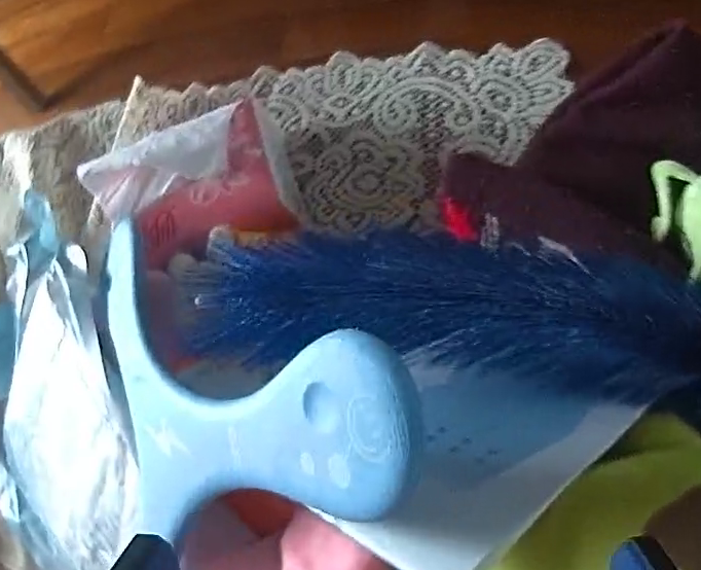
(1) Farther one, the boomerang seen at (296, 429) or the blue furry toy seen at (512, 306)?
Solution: The blue furry toy sits farther back.
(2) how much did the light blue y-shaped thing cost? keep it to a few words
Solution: can't tell from the photo
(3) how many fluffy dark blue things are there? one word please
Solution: one
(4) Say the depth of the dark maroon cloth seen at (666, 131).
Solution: Depth: 27.8 cm.
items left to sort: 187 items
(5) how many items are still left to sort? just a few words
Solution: 187 items
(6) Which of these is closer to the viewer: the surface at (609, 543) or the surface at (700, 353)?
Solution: Looks like the surface at (609, 543).
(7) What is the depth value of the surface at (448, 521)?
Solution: Maybe 17.9 cm.
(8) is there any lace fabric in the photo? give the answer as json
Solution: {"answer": "yes"}
